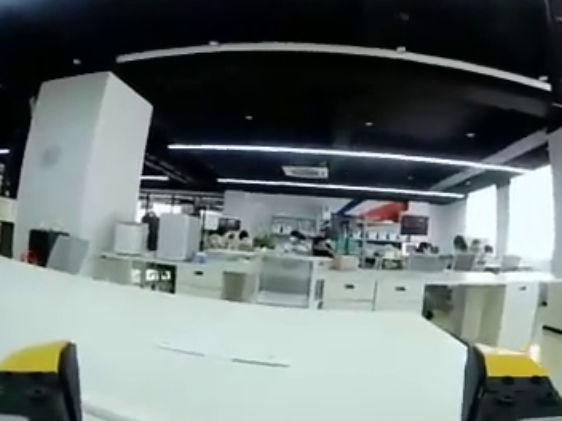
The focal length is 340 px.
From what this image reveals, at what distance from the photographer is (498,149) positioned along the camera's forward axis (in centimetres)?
459.3

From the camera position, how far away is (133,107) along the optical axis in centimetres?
351.5

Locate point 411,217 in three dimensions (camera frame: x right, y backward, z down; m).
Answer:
(2.146, -5.273, 0.122)

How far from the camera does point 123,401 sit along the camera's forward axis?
0.383 meters

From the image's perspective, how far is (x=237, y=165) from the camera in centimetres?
555.8

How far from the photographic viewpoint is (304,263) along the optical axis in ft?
7.904

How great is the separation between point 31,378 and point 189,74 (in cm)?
386.0

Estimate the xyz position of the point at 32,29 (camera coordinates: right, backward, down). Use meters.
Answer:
(-2.453, -2.294, -1.801)

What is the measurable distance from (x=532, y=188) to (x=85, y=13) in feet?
21.785

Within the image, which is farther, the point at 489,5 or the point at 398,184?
the point at 398,184

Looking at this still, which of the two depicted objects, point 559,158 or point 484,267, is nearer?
point 559,158

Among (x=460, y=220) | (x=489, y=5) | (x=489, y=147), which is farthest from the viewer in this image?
(x=460, y=220)

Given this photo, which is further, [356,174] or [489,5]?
[356,174]

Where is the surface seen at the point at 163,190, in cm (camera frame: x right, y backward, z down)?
(-208.0, -572.8, -35.2)

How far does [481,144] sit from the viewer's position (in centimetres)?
456.0

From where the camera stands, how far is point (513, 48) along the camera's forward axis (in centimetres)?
234.3

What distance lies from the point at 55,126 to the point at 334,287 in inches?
127.15

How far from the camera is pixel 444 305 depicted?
11.338 ft

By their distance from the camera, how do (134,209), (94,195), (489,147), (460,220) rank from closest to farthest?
1. (94,195)
2. (134,209)
3. (489,147)
4. (460,220)

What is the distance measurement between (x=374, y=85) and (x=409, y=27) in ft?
3.339

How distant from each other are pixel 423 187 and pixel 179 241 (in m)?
4.374

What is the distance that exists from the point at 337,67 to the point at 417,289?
89.32 inches

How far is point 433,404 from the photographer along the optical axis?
42.8 centimetres
